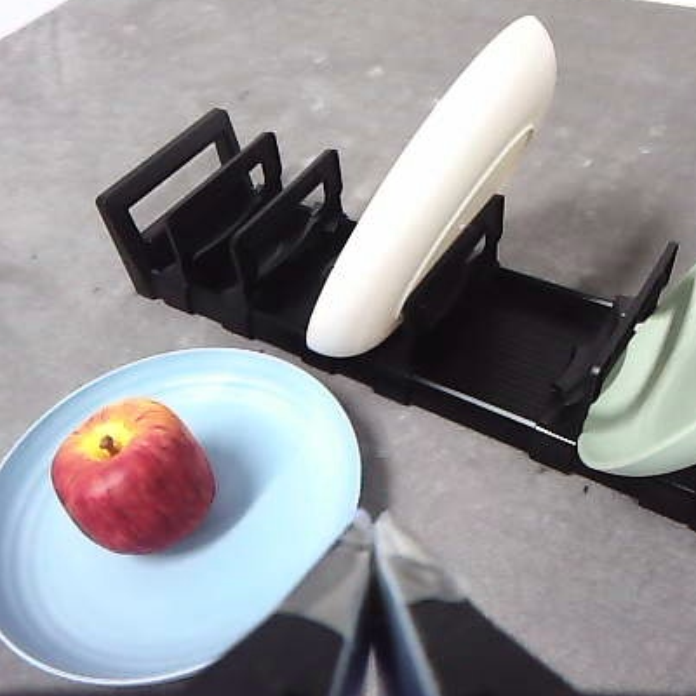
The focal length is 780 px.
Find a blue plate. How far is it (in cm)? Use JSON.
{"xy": [91, 613], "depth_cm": 38.1}
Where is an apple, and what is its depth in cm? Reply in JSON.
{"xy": [134, 482], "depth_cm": 35.2}
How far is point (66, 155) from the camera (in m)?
0.670
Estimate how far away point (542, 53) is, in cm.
35.2
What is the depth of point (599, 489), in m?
0.403
